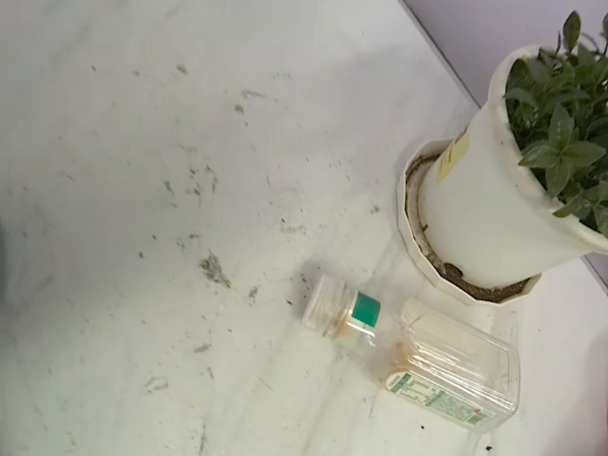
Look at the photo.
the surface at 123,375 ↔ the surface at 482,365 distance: 9.6 inches.
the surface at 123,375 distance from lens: 12.7 inches.
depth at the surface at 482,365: 13.2 inches.
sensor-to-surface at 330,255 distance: 15.9 inches.
